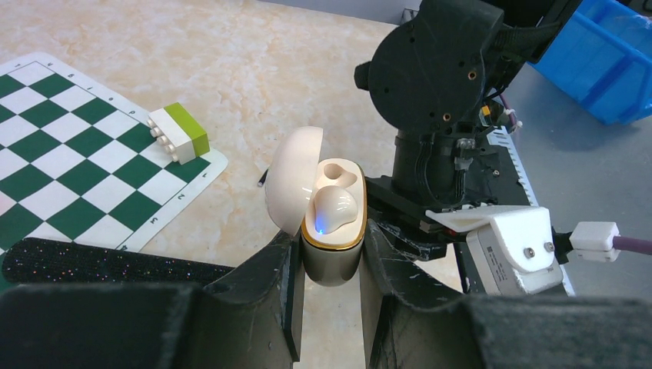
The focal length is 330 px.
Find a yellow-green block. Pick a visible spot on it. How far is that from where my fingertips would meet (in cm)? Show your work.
Where the fingertips would meet: pixel (331, 227), depth ≈ 14.9 cm
Yellow-green block: pixel (177, 111), depth ≈ 39.2 cm
Ahead = object depth - fingertip depth = 39.2 - 14.9 = 24.3 cm
Right of the fingertips ≈ -18.2 cm
Down from the fingertips ≈ -10.5 cm
Straight-line distance = √(ahead² + right² + down²) = √(24.3² + (-18.2)² + (-10.5)²) = 32.1 cm
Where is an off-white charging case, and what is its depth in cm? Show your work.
Position in the image: (304, 209)
Edge pixels: (282, 142), (358, 259)
Size in pixels = √((358 - 282)² + (259 - 142)²) = 140 px
Physical size ≈ 4.9 cm
Distance = focal length × physical size / size in pixels = 330 × 4.9 / 140 = 11.6 cm
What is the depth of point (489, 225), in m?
0.188
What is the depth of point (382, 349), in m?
0.071
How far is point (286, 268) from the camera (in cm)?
9.2
